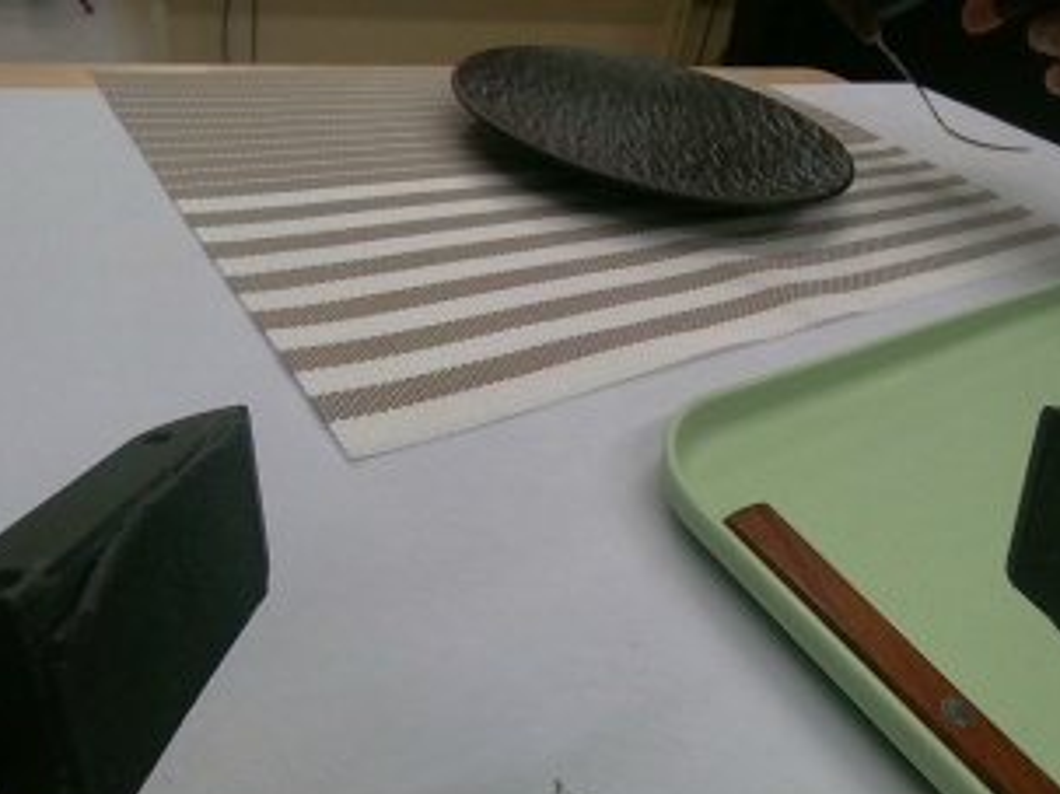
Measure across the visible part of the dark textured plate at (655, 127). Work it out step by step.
Real span ≈ 20.3 cm
Edges: (452, 76), (853, 176)
Span in pixels = √((853 − 452)² + (176 − 76)²) = 413 px
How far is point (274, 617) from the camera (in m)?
0.15
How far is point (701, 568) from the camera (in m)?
0.19
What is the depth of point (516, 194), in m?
0.33
